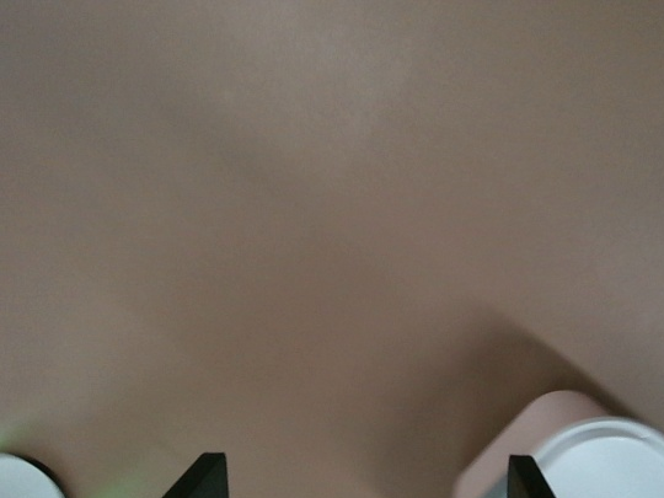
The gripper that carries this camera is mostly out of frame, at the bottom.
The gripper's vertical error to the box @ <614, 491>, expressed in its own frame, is 0.099 m down.
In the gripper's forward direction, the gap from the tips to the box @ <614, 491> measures 0.187 m.
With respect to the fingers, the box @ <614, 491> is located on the right.
